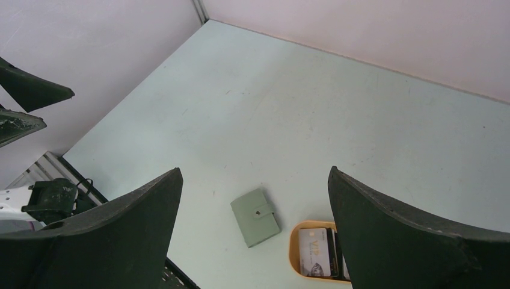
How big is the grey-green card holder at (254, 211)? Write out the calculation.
True size ≈ 10.5 cm
Opposite edges: (247, 193), (265, 239)
Size in the image = √((265 − 247)² + (239 − 193)²) = 49 px
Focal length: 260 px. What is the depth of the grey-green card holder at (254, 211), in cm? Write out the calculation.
Depth = focal length × true size / size in the image = 260 × 10.5 / 49 = 55.7 cm
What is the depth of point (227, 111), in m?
0.740
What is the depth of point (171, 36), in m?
0.976
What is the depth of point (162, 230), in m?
0.117
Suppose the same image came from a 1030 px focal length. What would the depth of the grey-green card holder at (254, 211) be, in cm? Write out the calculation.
Depth = focal length × true size / size in the image = 1030 × 10.5 / 49 = 220.7 cm
